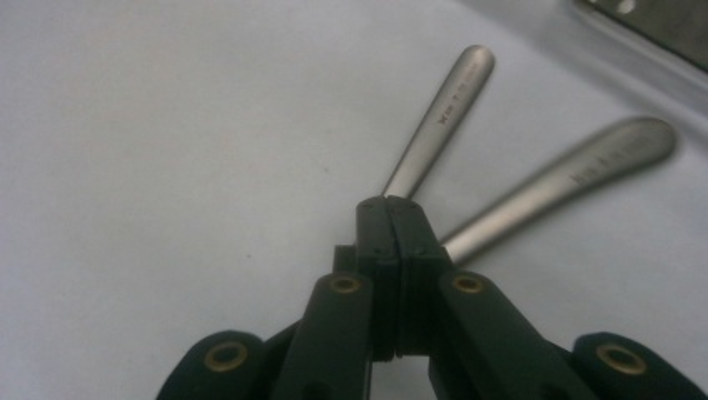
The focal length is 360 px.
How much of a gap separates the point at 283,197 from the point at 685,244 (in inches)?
5.11

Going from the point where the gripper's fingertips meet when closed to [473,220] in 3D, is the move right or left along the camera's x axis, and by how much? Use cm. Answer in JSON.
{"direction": "right", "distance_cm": 3.0}

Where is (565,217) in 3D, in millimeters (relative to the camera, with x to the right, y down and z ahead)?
(69, 6, 118)

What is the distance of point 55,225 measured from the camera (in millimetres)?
128

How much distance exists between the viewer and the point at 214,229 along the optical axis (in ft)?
0.406

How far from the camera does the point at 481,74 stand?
133 mm

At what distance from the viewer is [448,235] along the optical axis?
0.385ft

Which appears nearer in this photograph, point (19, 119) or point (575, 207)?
point (575, 207)

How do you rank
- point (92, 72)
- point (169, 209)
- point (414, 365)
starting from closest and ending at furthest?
point (414, 365), point (169, 209), point (92, 72)

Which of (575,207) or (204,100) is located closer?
(575,207)

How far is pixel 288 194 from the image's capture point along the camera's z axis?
0.413 ft

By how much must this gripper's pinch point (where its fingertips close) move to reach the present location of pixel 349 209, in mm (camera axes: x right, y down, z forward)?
(-10, -4, 11)

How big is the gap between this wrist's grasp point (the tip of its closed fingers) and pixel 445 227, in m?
0.022

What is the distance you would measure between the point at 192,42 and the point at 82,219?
0.081 meters

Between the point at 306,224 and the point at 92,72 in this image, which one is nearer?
the point at 306,224

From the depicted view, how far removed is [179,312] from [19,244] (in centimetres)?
6.6

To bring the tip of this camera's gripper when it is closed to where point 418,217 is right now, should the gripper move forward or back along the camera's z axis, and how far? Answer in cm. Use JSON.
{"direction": "back", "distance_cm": 2.3}

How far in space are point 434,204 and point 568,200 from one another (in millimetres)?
44

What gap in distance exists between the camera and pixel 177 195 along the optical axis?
128mm

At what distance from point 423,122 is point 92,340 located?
0.132 metres

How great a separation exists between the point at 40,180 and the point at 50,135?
1.9 centimetres

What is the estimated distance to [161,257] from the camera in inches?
4.79

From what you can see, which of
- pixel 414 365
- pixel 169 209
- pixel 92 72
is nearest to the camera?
pixel 414 365

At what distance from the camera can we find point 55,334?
11.6 cm

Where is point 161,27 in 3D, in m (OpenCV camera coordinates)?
(-0.081, -0.073, 0.152)

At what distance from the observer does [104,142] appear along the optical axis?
5.38 inches

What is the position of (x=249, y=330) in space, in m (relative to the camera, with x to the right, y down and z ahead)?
(-0.032, 0.041, 0.113)
